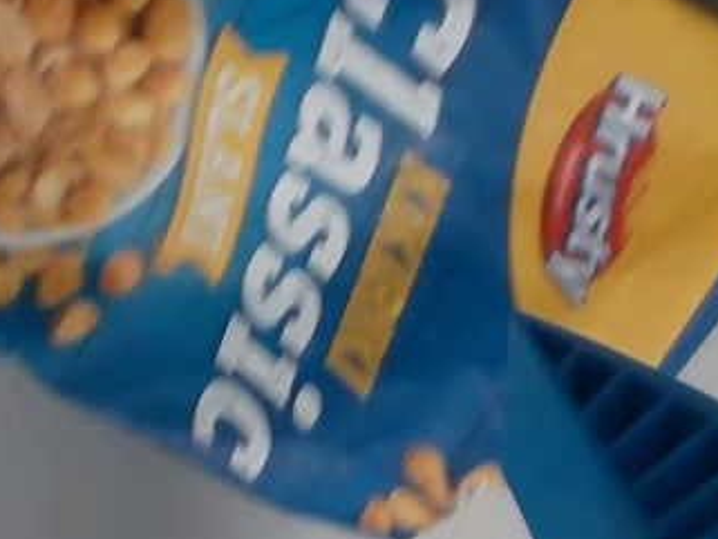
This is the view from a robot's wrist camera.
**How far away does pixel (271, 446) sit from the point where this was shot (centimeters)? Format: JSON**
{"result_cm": 30.9}

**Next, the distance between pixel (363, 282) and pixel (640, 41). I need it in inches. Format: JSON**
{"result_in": 3.0}

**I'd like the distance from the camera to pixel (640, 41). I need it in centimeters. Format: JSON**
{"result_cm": 28.2}

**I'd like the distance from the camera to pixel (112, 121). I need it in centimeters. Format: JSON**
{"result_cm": 29.2}

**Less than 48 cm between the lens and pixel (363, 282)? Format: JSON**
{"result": true}

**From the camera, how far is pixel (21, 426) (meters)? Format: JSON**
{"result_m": 0.326}

